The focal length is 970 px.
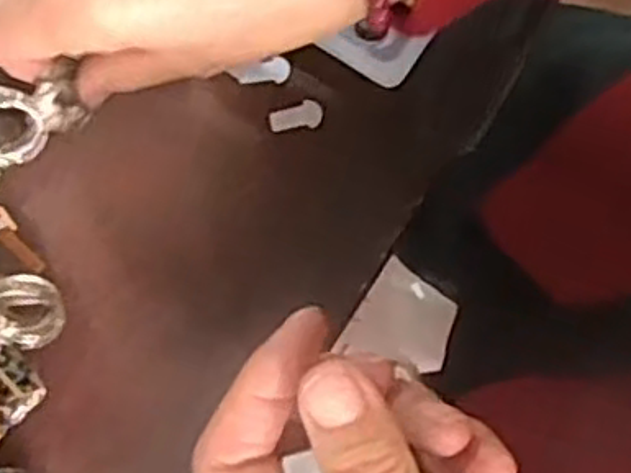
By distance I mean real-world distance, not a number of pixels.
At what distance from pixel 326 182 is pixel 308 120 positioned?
2.2 cm

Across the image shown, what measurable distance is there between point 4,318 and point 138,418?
0.166ft

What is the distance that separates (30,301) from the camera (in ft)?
0.985

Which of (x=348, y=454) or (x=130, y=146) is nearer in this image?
(x=348, y=454)

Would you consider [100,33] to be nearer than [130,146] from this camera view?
Yes

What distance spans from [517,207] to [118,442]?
25.3cm

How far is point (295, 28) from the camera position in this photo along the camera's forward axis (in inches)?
9.94

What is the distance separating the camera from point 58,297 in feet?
1.004

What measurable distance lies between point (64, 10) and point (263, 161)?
99 mm

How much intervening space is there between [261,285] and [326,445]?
90mm

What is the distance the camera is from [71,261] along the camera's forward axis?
31.3 centimetres

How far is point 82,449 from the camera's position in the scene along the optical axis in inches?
11.91

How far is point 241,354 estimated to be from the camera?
1.006 ft

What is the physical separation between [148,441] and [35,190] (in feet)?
0.292

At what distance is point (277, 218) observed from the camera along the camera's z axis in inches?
12.52

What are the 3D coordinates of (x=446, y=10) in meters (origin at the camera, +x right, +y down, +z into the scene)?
(0.034, -0.059, 0.250)

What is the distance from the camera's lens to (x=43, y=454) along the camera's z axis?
30.3 cm

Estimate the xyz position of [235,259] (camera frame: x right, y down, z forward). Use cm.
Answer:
(-2.6, 0.7, 31.4)

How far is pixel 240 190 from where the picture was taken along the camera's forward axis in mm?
319

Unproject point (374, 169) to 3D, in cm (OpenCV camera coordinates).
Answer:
(1.9, -2.3, 32.1)
